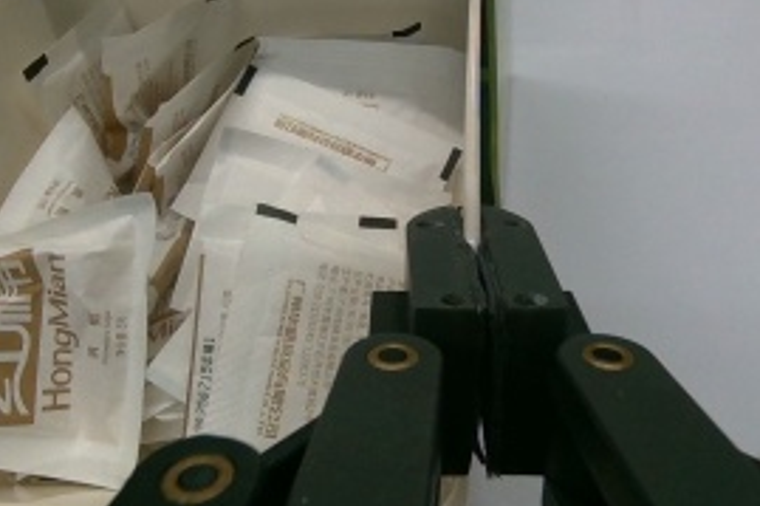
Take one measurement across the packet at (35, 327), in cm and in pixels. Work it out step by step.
Real size ≈ 5.8 cm
Endpoints: (26, 474), (42, 220)
Apparent size = √((42 - 26)² + (474 - 220)²) = 255 px
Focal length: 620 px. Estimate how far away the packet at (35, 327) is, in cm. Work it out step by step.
Distance from the camera = focal length · real size / apparent size = 620 · 5.8 / 255 = 14.1 cm
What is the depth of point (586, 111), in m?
0.287
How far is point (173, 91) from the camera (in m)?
0.188
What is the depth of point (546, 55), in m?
0.324
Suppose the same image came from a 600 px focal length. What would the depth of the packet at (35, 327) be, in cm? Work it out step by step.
Distance from the camera = focal length · real size / apparent size = 600 · 5.8 / 255 = 13.6 cm
